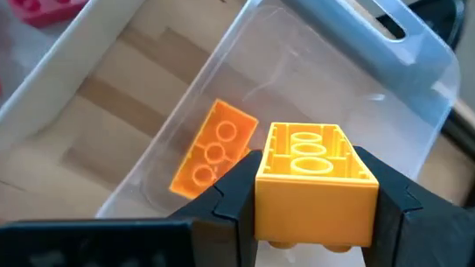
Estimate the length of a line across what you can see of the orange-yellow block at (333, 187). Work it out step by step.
Physical size ≈ 3.2 cm
Edge pixels: (255, 181), (377, 191)
Apparent size = √((377 − 255)² + (191 − 181)²) = 122 px
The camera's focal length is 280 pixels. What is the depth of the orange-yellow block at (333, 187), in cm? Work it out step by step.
Depth = focal length × physical size / apparent size = 280 × 3.2 / 122 = 7.3 cm
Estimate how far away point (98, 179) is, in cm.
18.9
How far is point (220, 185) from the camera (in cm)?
7.5
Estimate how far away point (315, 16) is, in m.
0.22
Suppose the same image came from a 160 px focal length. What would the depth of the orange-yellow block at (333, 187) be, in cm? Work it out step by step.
Depth = focal length × physical size / apparent size = 160 × 3.2 / 122 = 4.2 cm
